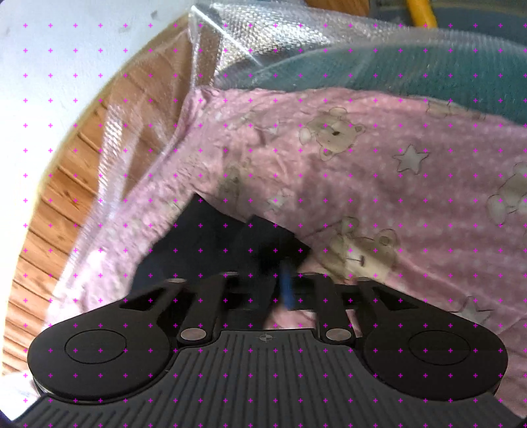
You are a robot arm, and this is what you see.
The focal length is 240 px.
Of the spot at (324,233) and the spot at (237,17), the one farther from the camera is the spot at (237,17).
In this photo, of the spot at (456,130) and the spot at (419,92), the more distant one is the spot at (419,92).
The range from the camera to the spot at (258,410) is 0.035 m.
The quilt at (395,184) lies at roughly 0.170 m from the camera.
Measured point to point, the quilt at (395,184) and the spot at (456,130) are 0.078 m apart.
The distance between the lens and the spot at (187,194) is 0.359 m.
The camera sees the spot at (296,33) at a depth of 0.444 m.
